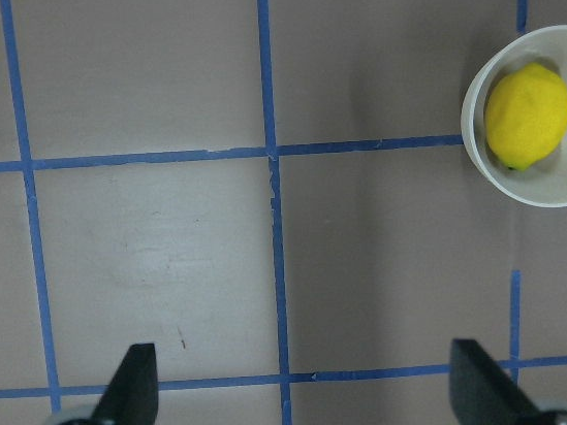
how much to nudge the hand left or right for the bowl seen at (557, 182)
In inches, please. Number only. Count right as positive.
10.1
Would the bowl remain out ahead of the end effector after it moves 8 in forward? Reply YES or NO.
YES
